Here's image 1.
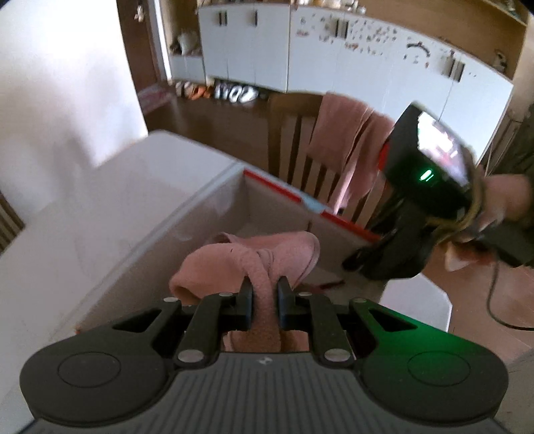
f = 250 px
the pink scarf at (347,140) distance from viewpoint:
0.61 metres.
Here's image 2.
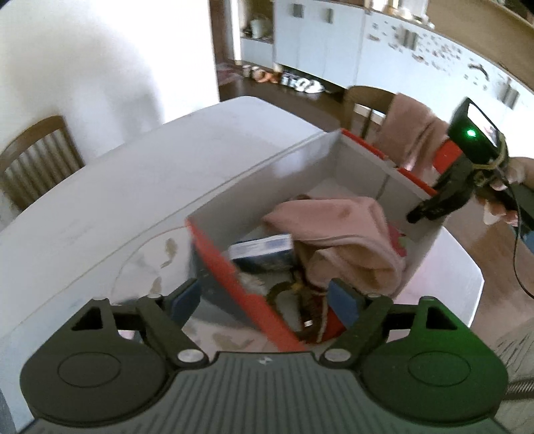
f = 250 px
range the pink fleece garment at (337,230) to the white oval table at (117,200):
0.41 metres.
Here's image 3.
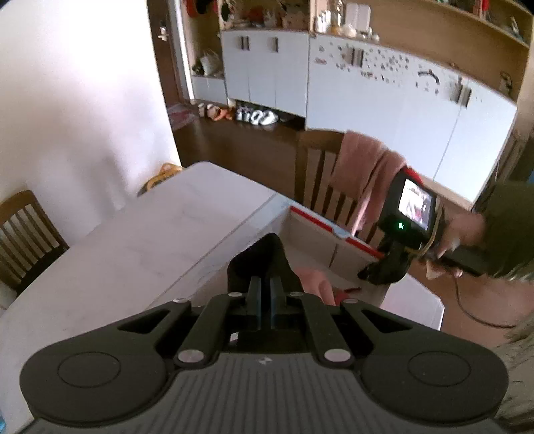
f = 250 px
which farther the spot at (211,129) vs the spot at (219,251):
The spot at (211,129).
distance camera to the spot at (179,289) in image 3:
0.45 metres.
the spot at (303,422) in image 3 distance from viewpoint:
0.04 metres.
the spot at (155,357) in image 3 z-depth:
0.05 metres.
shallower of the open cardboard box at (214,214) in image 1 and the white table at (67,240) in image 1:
The open cardboard box.
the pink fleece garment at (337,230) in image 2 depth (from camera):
0.25 metres.
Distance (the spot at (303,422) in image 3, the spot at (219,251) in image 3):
0.48 metres.
